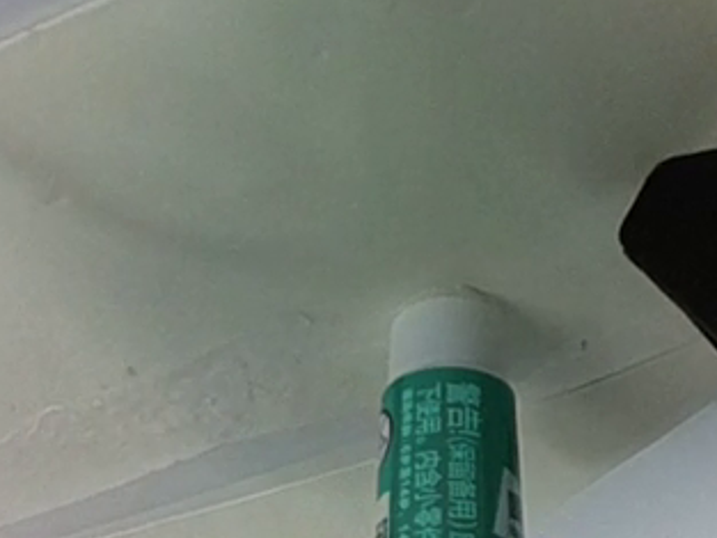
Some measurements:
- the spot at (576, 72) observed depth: 9 cm.
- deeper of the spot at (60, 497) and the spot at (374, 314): The spot at (60, 497).
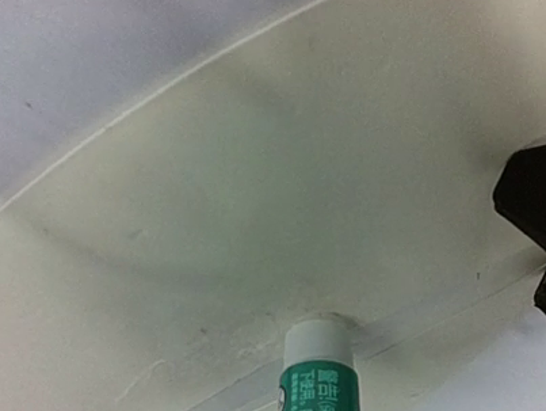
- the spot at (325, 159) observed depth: 9 cm.
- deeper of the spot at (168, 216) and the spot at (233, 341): The spot at (233, 341).
